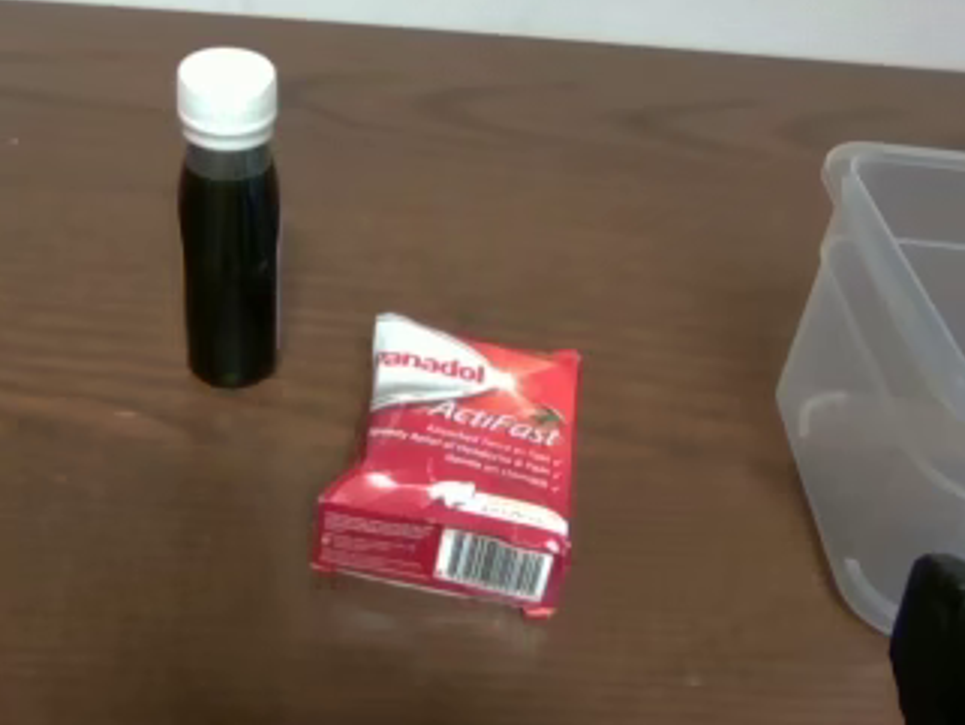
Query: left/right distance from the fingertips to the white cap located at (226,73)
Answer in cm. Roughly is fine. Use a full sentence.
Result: To line the gripper up with the white cap located at (226,73), it needs to move 5 cm left.
